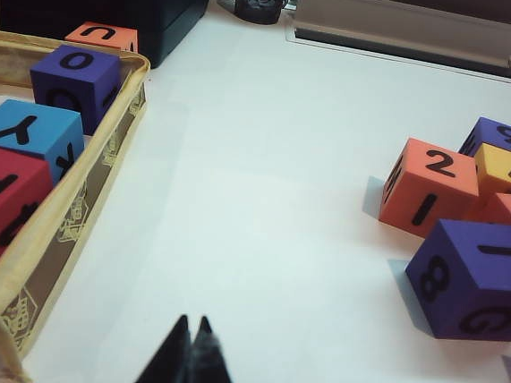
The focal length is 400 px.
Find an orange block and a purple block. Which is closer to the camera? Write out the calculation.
Orange block: pixel (430, 186), depth ≈ 28.1 cm
Purple block: pixel (458, 271), depth ≈ 22.5 cm
Comparison: 22.5 < 28.1
Answer: purple block
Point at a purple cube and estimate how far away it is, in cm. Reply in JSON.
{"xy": [488, 131], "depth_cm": 35.1}
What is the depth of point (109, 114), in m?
0.283
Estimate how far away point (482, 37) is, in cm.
66.4
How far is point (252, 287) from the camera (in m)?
0.247
